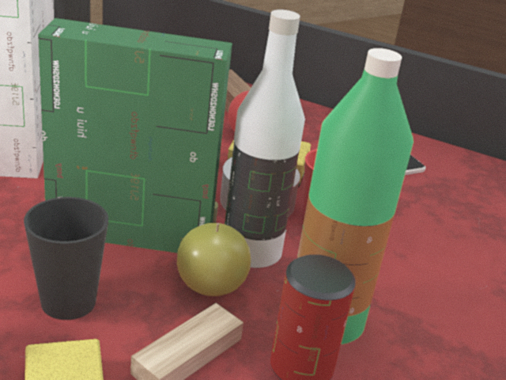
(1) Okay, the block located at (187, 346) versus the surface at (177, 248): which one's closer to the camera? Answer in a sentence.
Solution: Weighing the block located at (187, 346) against the surface at (177, 248) for camera distance, the nearer is the block located at (187, 346).
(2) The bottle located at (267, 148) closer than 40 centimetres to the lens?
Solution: no
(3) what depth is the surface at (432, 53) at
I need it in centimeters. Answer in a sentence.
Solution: The image puts the surface at (432, 53) at a depth of 287.2 centimetres.
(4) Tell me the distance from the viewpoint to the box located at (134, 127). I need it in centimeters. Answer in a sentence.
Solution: The image puts the box located at (134, 127) at a depth of 78.2 centimetres.
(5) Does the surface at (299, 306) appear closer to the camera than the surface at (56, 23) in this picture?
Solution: yes
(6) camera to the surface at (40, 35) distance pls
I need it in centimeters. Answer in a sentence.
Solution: The image puts the surface at (40, 35) at a depth of 73.5 centimetres.
